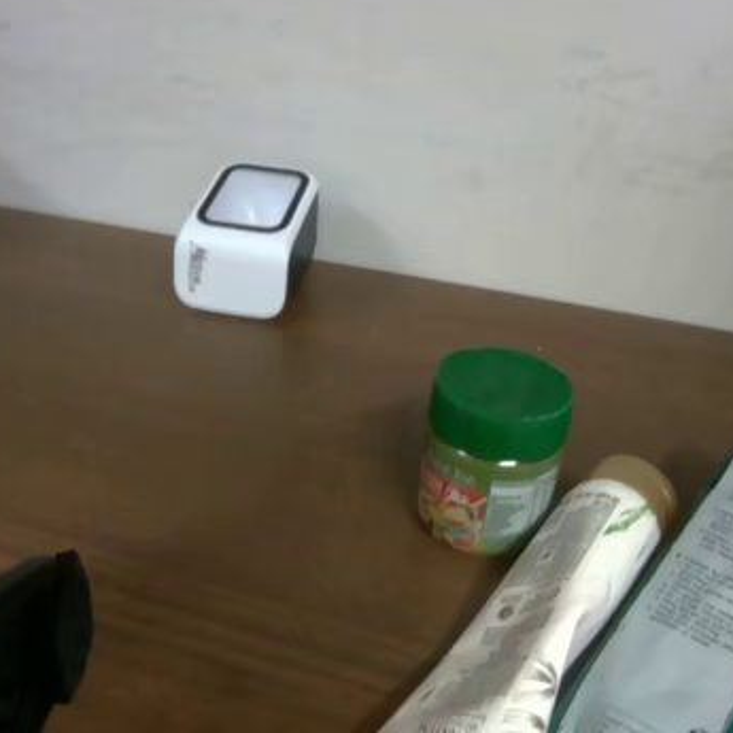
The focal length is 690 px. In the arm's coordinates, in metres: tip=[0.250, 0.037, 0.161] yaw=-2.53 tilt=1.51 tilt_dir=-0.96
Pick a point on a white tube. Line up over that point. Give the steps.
White tube: pixel (487, 693)
Going straight down, the gripper lands: below the picture
Error right in the picture ≈ 0.038 m
Error up in the picture ≈ 0.085 m
Picture right, in the arm's axes = (cos(yaw), sin(yaw)) = (cos(-2.53), sin(-2.53)) = (-0.819, -0.574)
Picture up, in the arm's axes = (-sin(yaw), cos(yaw)) = (0.574, -0.819)
Move = error right × picture right + error up × picture up = 0.038 × (-0.819, -0.574) + 0.085 × (0.574, -0.819) = (0.018, -0.091) m
New position = tip + move = (0.250, 0.037) + (0.018, -0.091) = (0.268, -0.054) m
Length of the move = √(0.018² + (-0.091)²) = 0.093 m
Lined up before the move (within 0.02 m)? 0.093 ≥ 0.02, so no
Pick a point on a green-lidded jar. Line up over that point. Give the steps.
Green-lidded jar: pixel (500, 404)
Going straight down, the gripper lands: below the picture
Error right in the picture ≈ 0.045 m
Error up in the picture ≈ 0.192 m
Picture right, in the arm's axes = (cos(yaw), sin(yaw)) = (cos(-2.53), sin(-2.53)) = (-0.819, -0.574)
Picture up, in the arm's axes = (-sin(yaw), cos(yaw)) = (0.574, -0.819)
Move = error right × picture right + error up × picture up = 0.045 × (-0.819, -0.574) + 0.192 × (0.574, -0.819) = (0.073, -0.183) m
New position = tip + move = (0.250, 0.037) + (0.073, -0.183) = (0.323, -0.146) m
Length of the move = √(0.073² + (-0.183)²) = 0.197 m
Lined up before the move (within 0.02 m)? 0.197 ≥ 0.02, so no
